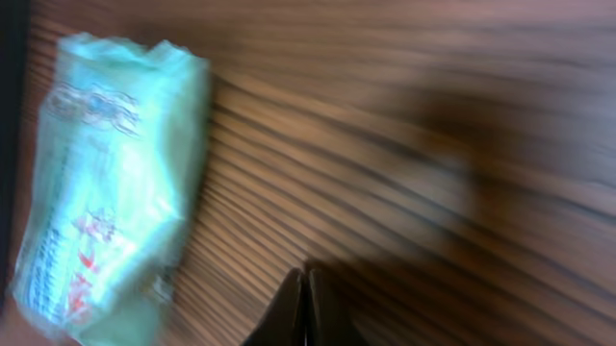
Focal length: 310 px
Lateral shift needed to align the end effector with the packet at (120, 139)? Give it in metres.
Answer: left: 0.063 m
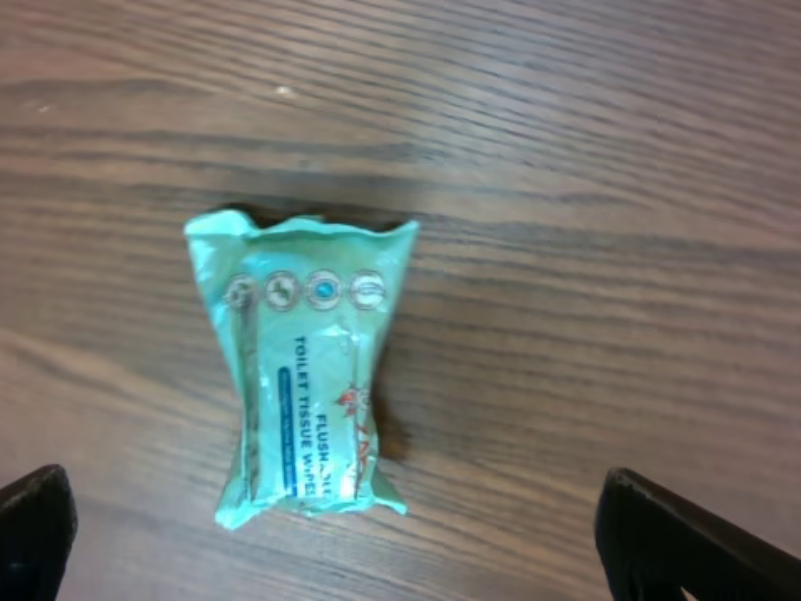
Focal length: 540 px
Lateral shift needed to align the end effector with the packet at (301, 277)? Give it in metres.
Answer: left: 0.011 m
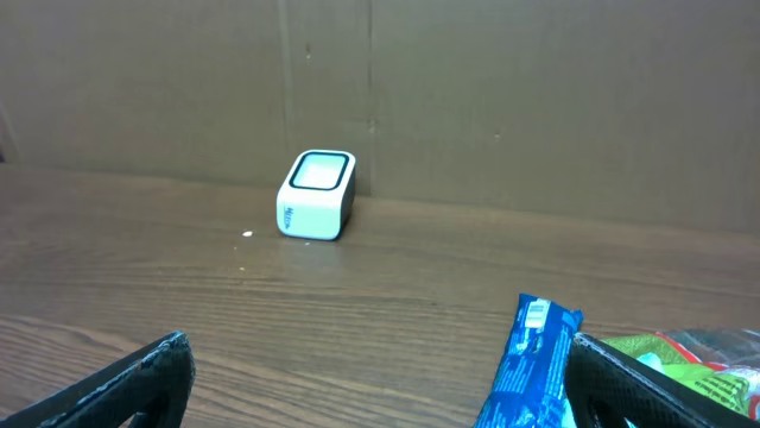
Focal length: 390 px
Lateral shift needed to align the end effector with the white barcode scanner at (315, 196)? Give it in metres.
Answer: left: 0.082 m
